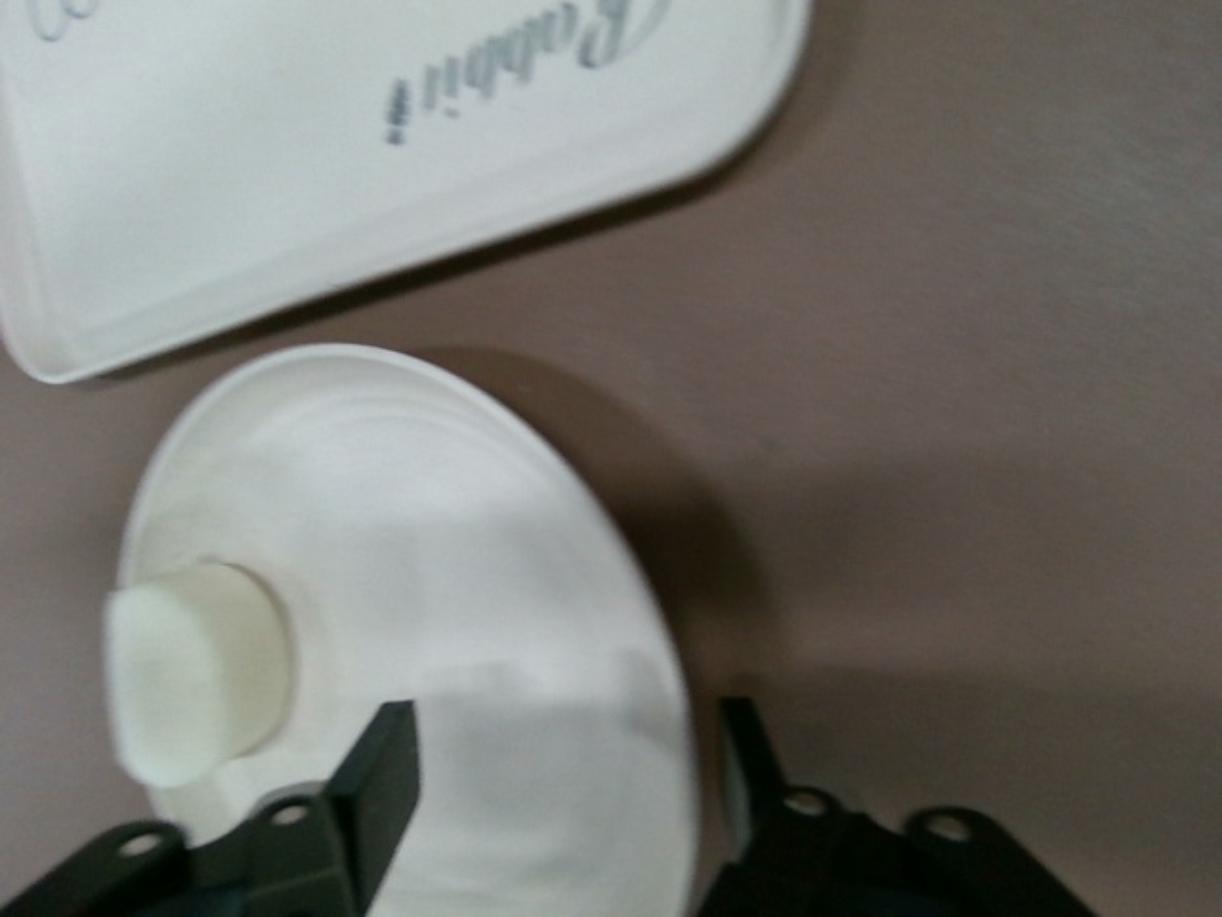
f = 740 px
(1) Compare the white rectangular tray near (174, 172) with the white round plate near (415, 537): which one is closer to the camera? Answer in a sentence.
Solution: The white round plate is in front.
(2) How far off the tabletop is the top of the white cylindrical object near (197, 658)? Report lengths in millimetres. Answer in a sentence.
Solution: It reaches 43 millimeters.
